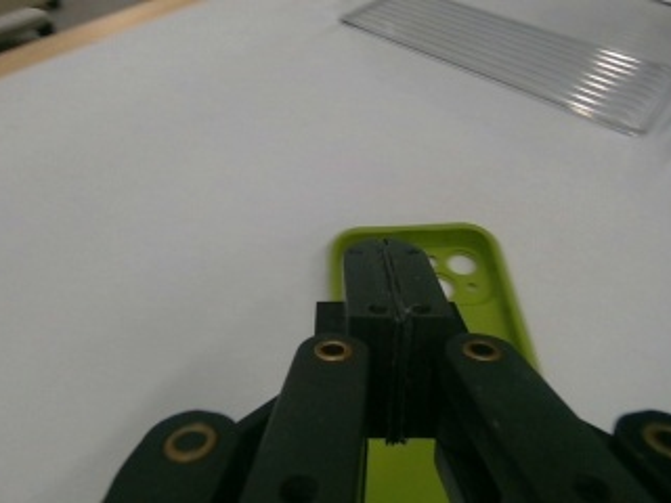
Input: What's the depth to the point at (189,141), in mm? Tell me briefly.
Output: The distance from the camera to the point at (189,141) is 277 mm.
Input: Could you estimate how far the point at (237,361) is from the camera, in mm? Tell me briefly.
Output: The point at (237,361) sits 180 mm from the camera.
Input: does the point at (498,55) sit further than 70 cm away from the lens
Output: no
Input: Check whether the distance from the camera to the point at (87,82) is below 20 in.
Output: yes
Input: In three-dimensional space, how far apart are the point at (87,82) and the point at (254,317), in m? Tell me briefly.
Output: The real-world distance between the point at (87,82) and the point at (254,317) is approximately 0.249 m.
